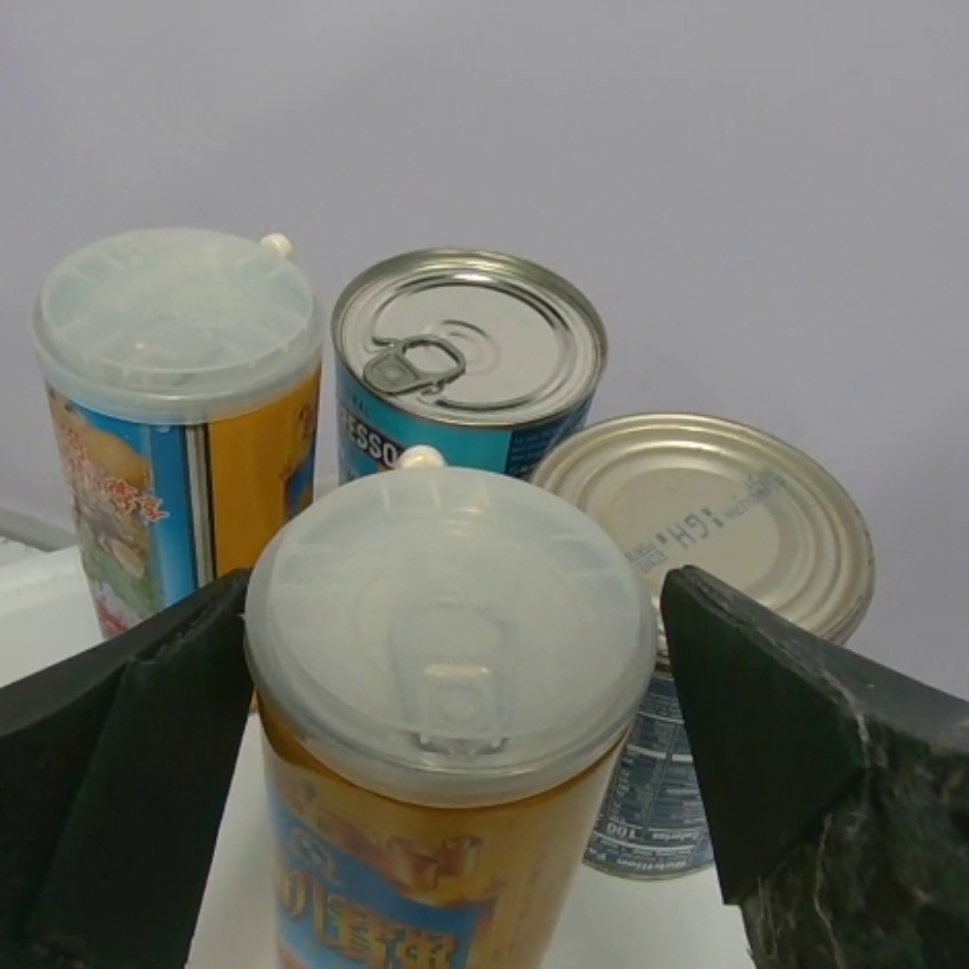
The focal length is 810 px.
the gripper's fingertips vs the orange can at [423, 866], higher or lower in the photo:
higher
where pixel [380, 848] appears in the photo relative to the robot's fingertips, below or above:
below
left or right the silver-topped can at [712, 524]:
right
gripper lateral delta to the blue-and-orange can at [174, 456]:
left by 2.6 inches
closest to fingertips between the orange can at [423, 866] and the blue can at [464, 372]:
the orange can
